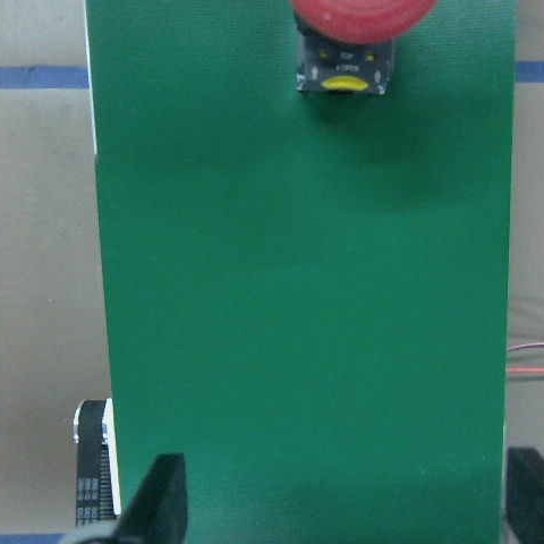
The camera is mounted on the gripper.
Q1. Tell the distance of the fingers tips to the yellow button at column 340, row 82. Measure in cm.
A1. Something like 11.8 cm.

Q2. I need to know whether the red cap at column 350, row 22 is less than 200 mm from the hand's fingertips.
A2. yes

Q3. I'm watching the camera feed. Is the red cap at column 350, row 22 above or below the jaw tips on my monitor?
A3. In the picture, the red cap at column 350, row 22 is above the jaw tips.

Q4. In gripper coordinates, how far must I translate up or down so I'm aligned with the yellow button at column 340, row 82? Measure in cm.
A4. You'd move 11.7 cm up.

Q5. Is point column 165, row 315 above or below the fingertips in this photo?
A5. In the photo, point column 165, row 315 is above the fingertips.

